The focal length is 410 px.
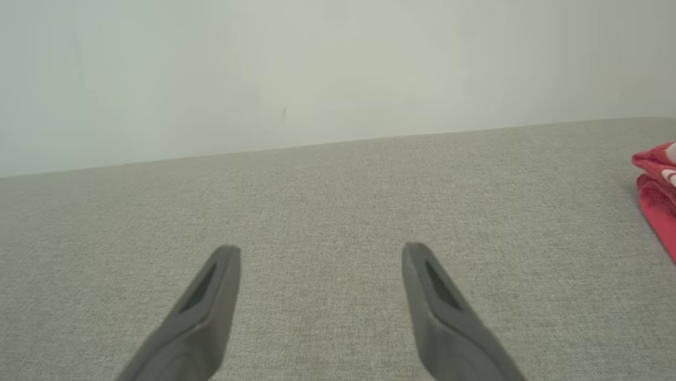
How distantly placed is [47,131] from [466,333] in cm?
73.3

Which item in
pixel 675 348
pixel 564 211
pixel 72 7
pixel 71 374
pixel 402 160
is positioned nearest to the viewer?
pixel 675 348

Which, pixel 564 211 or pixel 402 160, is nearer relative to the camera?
pixel 564 211

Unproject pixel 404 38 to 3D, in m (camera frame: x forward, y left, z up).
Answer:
(0.551, -0.086, 0.192)

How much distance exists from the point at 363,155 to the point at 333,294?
202mm

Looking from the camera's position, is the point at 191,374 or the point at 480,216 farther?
the point at 480,216

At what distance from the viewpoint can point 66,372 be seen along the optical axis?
203 mm

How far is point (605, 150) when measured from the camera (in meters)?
0.356

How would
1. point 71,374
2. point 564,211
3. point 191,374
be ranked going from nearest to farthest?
point 191,374 < point 71,374 < point 564,211

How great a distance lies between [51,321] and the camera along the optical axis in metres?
0.235

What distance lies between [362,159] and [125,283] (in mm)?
230

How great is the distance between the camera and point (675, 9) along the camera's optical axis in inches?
20.22

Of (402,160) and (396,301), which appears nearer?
(396,301)

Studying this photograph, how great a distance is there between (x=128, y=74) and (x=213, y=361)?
23.76 inches

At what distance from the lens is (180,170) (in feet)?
1.424

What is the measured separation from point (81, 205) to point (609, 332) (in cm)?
41.6

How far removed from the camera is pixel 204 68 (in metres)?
0.581

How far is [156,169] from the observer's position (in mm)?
443

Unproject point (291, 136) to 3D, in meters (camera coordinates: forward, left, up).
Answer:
(0.613, 0.067, 0.077)

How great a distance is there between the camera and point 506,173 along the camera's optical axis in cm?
33.1

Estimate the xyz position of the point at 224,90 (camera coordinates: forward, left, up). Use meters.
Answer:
(0.592, 0.157, 0.139)

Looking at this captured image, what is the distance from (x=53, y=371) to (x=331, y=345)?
0.151 metres

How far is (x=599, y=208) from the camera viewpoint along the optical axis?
0.896 ft
